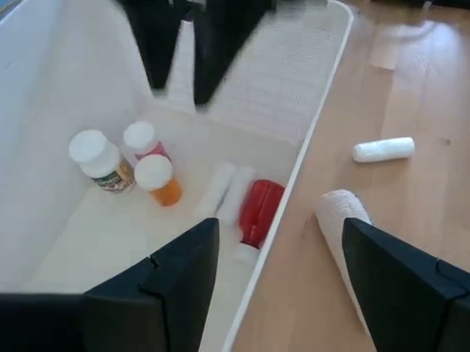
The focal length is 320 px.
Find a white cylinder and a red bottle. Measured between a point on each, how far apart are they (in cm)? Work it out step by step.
White cylinder: pixel (387, 150), depth ~ 43.7 cm
Red bottle: pixel (264, 196), depth ~ 40.6 cm
Difference in the image plane ~ 18.3 cm
Depth difference = 43.7 - 40.6 = 3.1 cm
Distance = sqrt(difference in the image plane**2 + depth difference**2) = sqrt(18.3**2 + 3.1**2) = 18.6 cm
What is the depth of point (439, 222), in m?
0.406
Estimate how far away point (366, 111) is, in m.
0.495
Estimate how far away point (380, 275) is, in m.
0.079
